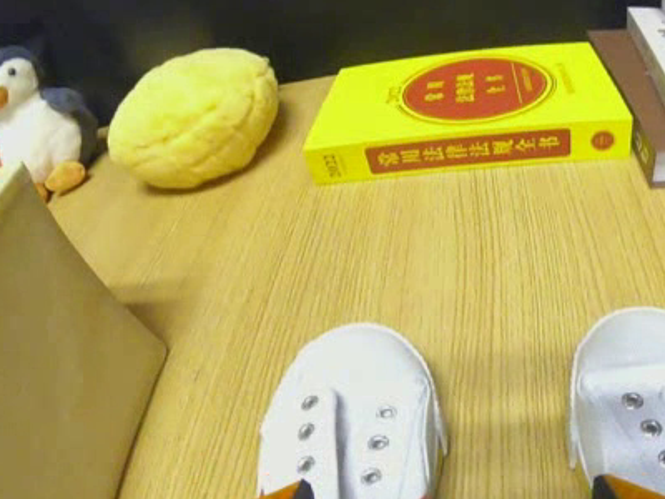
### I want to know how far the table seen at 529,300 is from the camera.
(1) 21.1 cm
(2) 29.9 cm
2

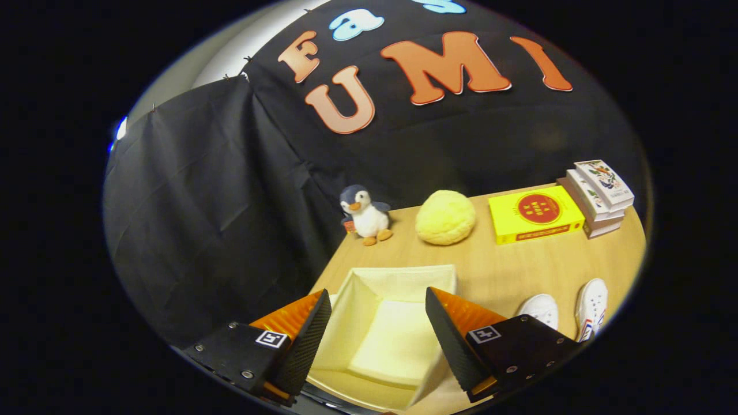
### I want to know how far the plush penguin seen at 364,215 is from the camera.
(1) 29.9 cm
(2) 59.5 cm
2

